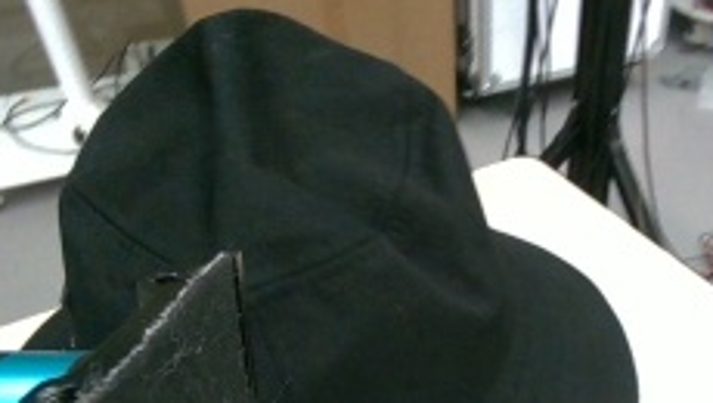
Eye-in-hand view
What margin of depth does the spot at (144, 17) have over the spot at (88, 274)? (Unit: cm) No need to be exact.
225

Any hat in view? Write 1 for yes and 0 for no.
1

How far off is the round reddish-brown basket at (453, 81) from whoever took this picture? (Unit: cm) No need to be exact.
not in this picture

